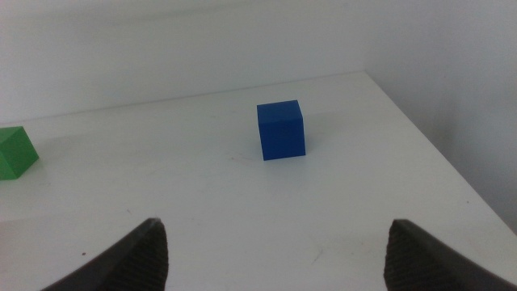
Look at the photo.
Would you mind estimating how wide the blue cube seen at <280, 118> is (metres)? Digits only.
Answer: 0.050
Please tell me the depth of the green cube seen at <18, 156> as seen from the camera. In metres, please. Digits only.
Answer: 0.474
